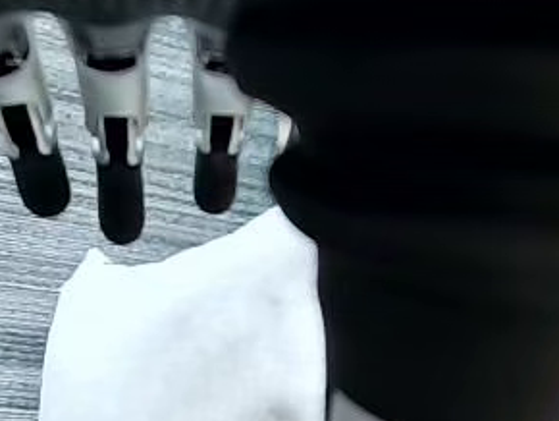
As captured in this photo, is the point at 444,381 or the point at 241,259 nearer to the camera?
the point at 444,381

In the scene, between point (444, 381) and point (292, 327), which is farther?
point (292, 327)

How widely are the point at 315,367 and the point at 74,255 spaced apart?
0.38m

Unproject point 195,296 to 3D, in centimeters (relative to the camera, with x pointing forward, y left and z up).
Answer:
(34.9, 5.0, -5.1)

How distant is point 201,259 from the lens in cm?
37.0

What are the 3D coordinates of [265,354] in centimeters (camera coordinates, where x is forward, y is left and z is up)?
(29.9, 0.7, -7.4)

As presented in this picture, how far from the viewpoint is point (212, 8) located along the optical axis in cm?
7.0

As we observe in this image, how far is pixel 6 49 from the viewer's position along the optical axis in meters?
0.12

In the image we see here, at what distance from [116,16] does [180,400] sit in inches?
11.08

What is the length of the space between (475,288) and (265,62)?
0.03 m

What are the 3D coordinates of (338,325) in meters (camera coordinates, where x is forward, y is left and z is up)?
(0.067, -0.007, -0.013)

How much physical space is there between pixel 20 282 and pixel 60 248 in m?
0.06

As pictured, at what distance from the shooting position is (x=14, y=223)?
22.16 inches

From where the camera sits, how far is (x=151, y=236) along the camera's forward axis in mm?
633

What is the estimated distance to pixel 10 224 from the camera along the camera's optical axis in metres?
0.56

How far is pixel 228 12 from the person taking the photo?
2.67 inches

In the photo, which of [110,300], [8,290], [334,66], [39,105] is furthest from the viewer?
[8,290]

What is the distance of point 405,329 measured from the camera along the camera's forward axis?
0.06 metres

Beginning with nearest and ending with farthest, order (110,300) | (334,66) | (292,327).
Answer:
(334,66) < (292,327) < (110,300)

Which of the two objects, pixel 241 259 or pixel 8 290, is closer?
pixel 241 259

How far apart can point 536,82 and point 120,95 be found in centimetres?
11.7

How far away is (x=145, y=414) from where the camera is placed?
340 mm

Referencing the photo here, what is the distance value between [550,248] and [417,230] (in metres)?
0.01
